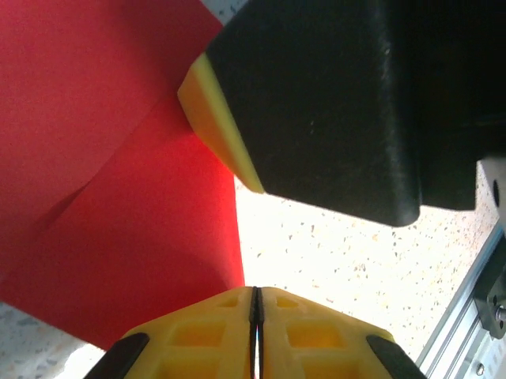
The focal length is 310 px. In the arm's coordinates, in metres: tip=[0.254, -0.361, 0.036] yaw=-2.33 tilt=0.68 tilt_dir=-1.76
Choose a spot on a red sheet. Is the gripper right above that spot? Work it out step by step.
Red sheet: pixel (115, 252)
Going straight down, the gripper lands at: (223, 277)
Error right in the picture ≈ -0.035 m
Error up in the picture ≈ 0.015 m
Picture right, in the arm's axes = (cos(yaw), sin(yaw)) = (cos(-2.33), sin(-2.33)) = (-0.688, -0.725)
Picture up, in the arm's axes = (-sin(yaw), cos(yaw)) = (0.725, -0.688)
Move = error right * picture right + error up * picture up = -0.035 * (-0.688, -0.725) + 0.015 * (0.725, -0.688) = (0.035, 0.015) m
Target = tip + move = (0.254, -0.361) + (0.035, 0.015) = (0.289, -0.346) m
Distance to move = sqrt(0.035^2 + 0.015^2) = 0.038 m
Lined up (within 0.02 m)? 0.038 >= 0.02, so no
